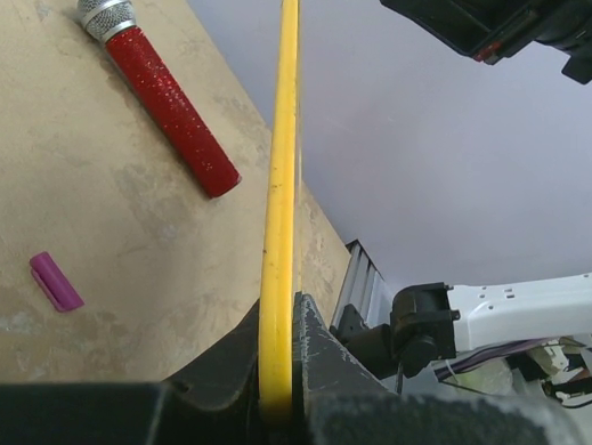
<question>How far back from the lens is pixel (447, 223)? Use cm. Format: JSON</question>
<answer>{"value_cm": 76.2}</answer>
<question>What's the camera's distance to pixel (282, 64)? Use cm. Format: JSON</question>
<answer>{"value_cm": 13.4}</answer>
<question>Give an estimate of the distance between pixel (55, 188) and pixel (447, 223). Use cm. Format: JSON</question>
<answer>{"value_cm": 61.8}</answer>
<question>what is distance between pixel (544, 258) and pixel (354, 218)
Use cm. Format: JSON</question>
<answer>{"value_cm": 33.7}</answer>
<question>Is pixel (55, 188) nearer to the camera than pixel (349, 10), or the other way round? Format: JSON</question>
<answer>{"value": "pixel (55, 188)"}</answer>
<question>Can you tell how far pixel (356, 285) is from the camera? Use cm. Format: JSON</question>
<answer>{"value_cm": 71.7}</answer>
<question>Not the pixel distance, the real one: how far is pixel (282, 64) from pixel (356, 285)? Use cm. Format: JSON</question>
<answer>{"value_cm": 61.0}</answer>
